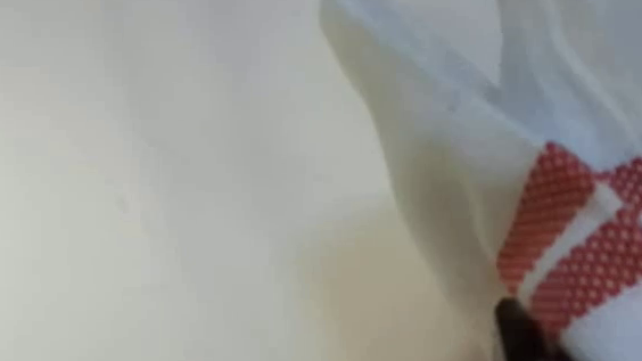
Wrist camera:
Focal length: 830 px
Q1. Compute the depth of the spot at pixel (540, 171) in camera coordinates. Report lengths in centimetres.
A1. I'd say 14.5 cm.

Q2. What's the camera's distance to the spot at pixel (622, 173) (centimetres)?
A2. Around 14.2 cm.

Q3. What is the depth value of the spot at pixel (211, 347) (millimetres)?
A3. 246 mm.

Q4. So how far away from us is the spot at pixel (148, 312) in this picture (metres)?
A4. Looks like 0.250 m.

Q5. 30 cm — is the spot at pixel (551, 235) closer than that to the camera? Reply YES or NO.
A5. YES

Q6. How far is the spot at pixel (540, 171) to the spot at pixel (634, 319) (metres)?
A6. Just about 0.032 m.

